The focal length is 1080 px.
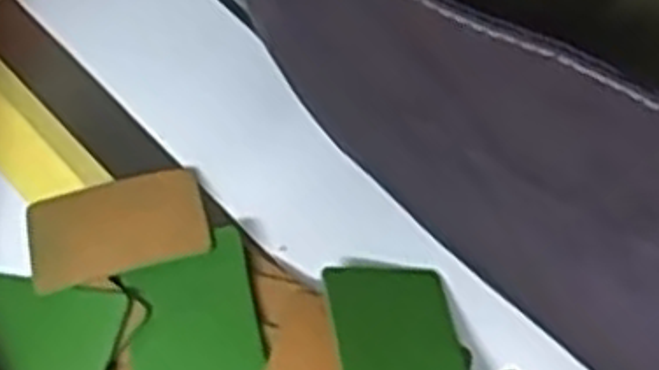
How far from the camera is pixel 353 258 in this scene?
1.039 feet

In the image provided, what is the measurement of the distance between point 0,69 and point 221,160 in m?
0.080

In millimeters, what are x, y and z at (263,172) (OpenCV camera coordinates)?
(-20, -4, 329)

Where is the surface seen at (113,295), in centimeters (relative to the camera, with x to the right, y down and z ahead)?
(-6.0, 3.0, 29.6)

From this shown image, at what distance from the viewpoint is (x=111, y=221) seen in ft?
1.034

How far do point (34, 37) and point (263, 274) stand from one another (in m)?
0.121

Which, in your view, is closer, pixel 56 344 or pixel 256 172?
pixel 56 344

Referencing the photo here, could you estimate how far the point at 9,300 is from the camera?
0.987ft

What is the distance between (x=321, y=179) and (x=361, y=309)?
46 millimetres

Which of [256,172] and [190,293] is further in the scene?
[256,172]

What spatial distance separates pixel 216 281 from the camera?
30.1 cm

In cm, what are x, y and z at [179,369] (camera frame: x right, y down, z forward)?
(-4.0, 4.8, 28.5)

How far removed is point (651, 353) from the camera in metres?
0.228

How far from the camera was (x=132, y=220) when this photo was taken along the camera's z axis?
1.033ft

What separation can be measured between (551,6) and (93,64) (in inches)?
7.16

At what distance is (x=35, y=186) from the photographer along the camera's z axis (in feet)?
1.062

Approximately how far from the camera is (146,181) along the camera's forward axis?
32.3cm

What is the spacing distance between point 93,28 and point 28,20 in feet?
0.074

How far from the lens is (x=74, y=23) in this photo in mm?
360

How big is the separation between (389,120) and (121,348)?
0.102 metres
